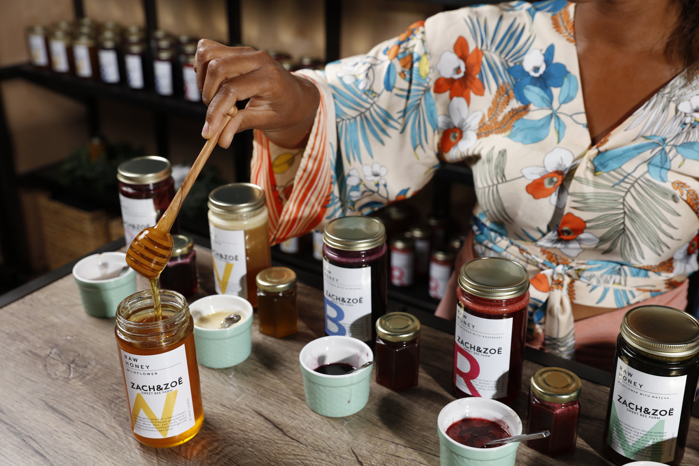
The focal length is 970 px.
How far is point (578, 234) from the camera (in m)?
1.170
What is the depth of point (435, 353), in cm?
104.5
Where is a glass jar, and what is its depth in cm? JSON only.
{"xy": [159, 368], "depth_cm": 87.8}
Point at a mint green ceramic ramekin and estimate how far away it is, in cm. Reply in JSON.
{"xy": [335, 385], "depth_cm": 92.2}
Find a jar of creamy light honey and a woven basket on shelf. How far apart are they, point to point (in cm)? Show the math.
Jar of creamy light honey: at (239, 239), depth ≈ 108.2 cm
Woven basket on shelf: at (70, 231), depth ≈ 242.8 cm
Offset in the image plane ≈ 57.5 cm
Depth offset = 242.8 - 108.2 = 134.6 cm
Total distance = sqrt(offset in the image plane^2 + depth offset^2) = sqrt(57.5^2 + 134.6^2) = 146.4 cm
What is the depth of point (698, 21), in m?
1.088
